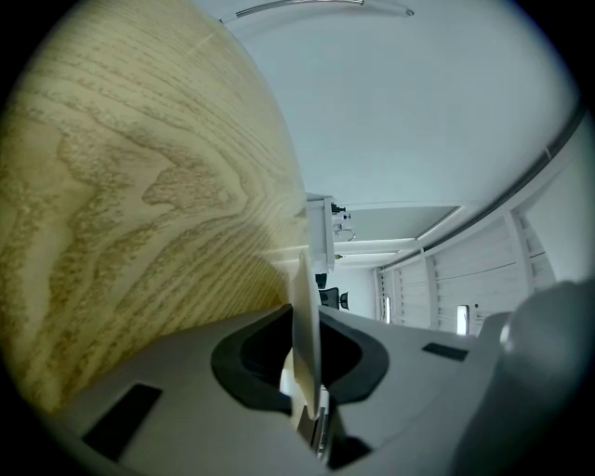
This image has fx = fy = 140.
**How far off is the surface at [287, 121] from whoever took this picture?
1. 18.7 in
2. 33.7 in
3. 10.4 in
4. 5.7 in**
1.

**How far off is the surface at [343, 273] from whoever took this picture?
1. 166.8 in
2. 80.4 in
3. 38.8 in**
1.

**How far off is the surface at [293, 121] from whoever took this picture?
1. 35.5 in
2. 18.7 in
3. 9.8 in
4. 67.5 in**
2.

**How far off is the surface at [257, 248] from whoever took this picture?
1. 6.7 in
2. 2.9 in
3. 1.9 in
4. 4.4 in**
4.

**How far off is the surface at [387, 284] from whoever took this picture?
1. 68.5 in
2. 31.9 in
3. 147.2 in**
3.

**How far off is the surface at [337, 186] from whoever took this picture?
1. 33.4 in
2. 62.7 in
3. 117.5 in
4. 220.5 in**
1.

